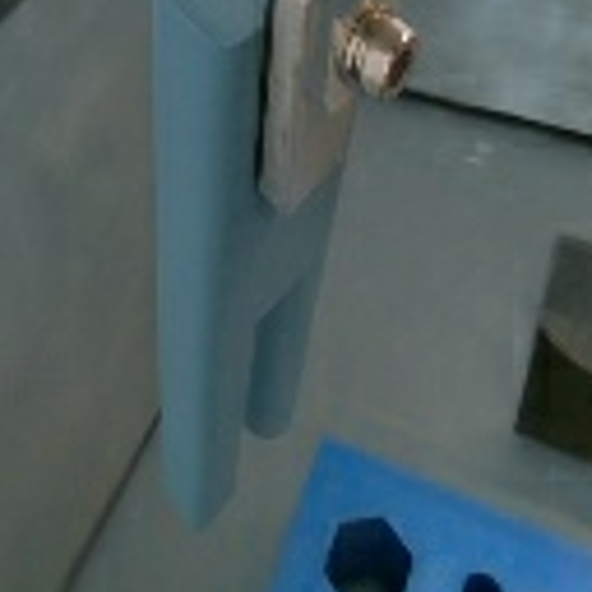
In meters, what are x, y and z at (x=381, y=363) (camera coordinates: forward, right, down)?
(0.502, 0.056, 0.034)

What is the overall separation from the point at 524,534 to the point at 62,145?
32.2cm

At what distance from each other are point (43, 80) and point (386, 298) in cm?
26.4

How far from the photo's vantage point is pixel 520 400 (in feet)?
1.59

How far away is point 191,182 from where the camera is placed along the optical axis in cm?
13.4

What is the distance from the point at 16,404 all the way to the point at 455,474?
0.872 ft

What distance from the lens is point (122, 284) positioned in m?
0.47

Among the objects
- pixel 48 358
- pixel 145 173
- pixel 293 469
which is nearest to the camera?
pixel 48 358

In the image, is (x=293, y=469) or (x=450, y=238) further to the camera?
(x=450, y=238)

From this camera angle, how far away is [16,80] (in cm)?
44.4

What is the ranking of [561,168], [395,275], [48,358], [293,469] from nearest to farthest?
[48,358], [293,469], [395,275], [561,168]

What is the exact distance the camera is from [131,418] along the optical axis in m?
0.46

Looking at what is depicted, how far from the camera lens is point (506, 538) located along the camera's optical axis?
37.9 cm

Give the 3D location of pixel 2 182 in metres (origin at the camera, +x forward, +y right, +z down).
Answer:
(0.427, -0.181, -0.052)

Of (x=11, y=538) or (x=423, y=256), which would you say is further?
(x=423, y=256)

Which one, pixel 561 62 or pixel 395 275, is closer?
pixel 395 275

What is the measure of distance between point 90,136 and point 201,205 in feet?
1.20

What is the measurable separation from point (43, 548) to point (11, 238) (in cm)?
14.0

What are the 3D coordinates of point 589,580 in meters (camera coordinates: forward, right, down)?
(0.367, 0.139, 0.102)

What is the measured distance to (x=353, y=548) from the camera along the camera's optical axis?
40.1 cm

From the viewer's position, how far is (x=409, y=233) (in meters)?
0.57

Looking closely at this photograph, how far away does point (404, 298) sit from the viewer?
53.3 centimetres

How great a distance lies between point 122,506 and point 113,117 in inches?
7.75
